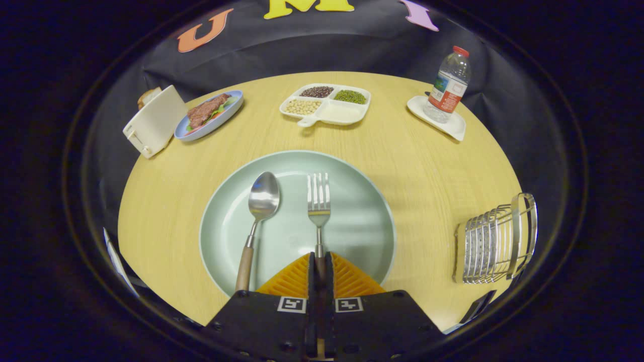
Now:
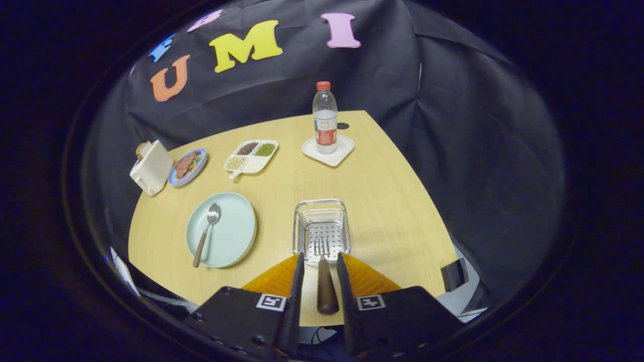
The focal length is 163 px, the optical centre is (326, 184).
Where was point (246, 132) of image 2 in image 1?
[302, 79]
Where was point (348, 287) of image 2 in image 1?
on the gripper
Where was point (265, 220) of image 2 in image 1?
[392, 213]
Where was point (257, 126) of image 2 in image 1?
[317, 74]
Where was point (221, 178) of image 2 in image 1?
[274, 127]
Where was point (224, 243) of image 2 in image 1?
hidden
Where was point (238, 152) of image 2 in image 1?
[302, 94]
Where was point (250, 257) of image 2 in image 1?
hidden
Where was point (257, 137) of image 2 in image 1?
[325, 84]
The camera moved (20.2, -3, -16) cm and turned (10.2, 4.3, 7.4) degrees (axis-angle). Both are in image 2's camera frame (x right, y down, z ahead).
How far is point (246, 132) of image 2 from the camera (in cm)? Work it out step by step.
Match in image 1: (302, 79)
Lens distortion: too large to triangulate
Depth ≈ 61.2 cm
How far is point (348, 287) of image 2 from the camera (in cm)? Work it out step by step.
Match in image 1: it moves with the camera, so can't triangulate
Depth ≈ 8.1 cm
